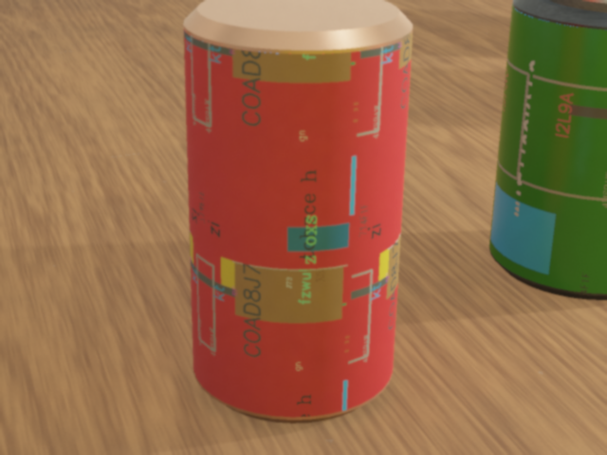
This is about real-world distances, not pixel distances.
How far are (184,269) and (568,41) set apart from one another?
0.172 m

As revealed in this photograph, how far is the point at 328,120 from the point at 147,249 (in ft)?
0.581

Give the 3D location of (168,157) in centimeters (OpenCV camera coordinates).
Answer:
(-7.0, -3.6, 54.4)

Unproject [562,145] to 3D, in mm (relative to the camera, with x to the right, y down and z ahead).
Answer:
(94, -30, 381)

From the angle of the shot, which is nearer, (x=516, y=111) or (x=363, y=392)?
(x=363, y=392)

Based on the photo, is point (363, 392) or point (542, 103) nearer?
point (363, 392)

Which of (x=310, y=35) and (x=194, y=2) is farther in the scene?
(x=194, y=2)

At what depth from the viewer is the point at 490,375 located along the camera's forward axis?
35.2 centimetres

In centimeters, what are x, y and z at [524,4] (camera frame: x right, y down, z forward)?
(8.1, -8.2, 38.5)

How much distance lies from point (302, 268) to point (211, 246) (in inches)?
1.14

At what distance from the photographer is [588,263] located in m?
0.394

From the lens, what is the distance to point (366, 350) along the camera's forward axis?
1.047 ft

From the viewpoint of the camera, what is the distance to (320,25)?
0.283 meters

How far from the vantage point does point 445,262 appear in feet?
1.422

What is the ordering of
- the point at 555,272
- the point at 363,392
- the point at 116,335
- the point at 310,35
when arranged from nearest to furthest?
1. the point at 310,35
2. the point at 363,392
3. the point at 116,335
4. the point at 555,272

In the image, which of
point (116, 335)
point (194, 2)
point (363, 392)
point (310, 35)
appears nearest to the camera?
point (310, 35)

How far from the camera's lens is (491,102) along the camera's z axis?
2.115 ft

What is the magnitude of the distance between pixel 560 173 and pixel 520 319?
2.19 inches

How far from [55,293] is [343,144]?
6.44 inches

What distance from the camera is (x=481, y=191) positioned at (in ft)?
1.663

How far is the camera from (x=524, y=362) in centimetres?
36.0

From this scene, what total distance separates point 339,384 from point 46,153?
0.285 metres

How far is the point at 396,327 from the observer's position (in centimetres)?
38.2
